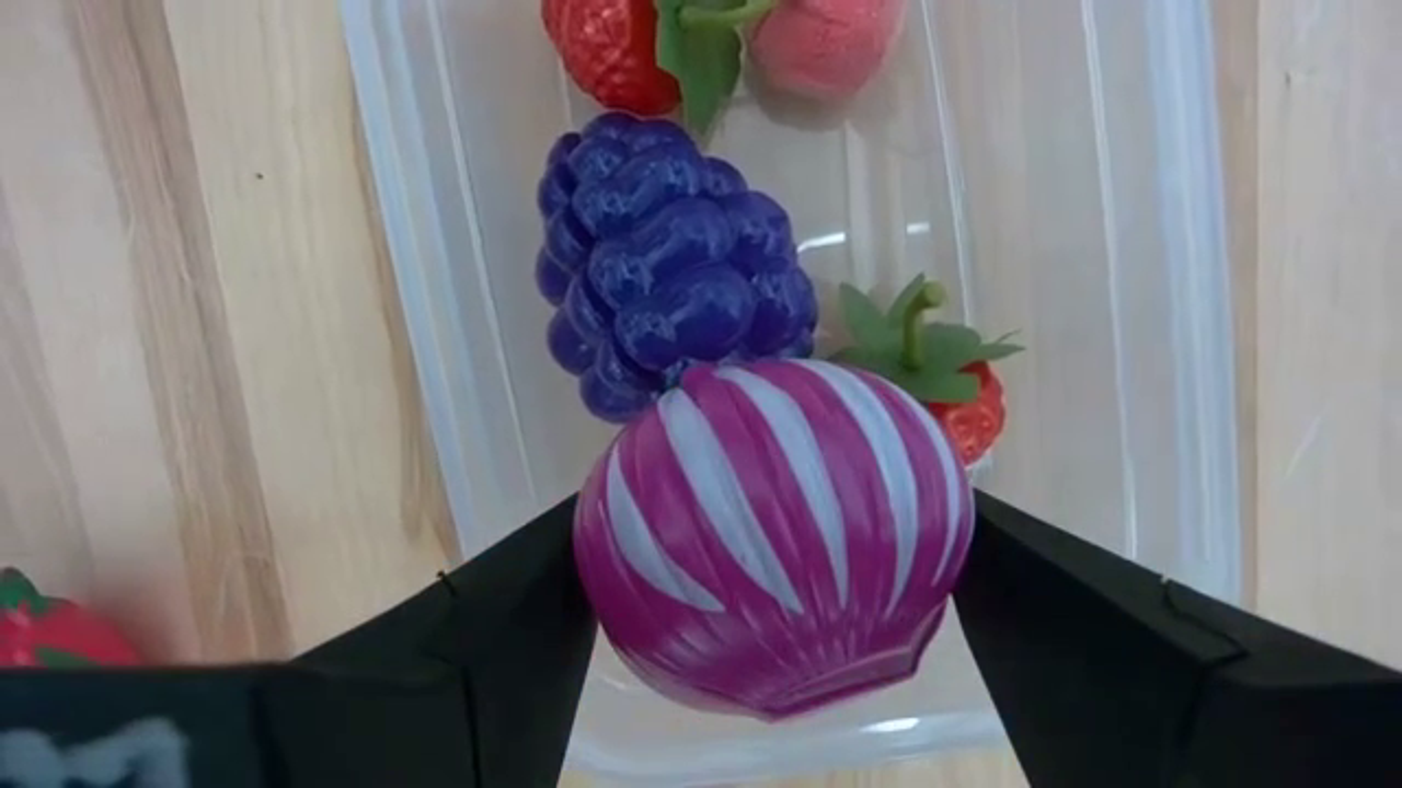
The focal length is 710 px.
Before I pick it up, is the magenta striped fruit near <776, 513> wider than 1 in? yes
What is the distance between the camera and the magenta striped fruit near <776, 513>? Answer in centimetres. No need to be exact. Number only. 7
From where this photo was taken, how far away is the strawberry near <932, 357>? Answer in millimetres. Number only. 149
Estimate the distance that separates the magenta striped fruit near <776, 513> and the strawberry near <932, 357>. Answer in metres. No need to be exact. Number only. 0.09
